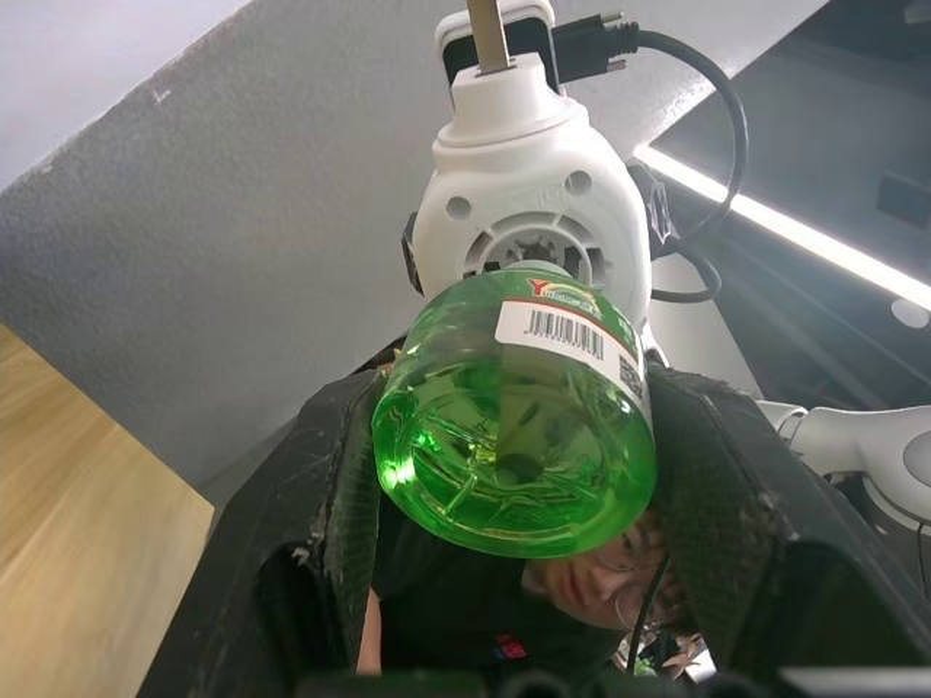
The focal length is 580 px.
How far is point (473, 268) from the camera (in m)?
0.135
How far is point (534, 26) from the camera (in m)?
0.193
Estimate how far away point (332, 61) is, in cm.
58.1
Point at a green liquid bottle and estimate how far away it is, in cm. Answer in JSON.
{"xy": [512, 435], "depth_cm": 8.5}
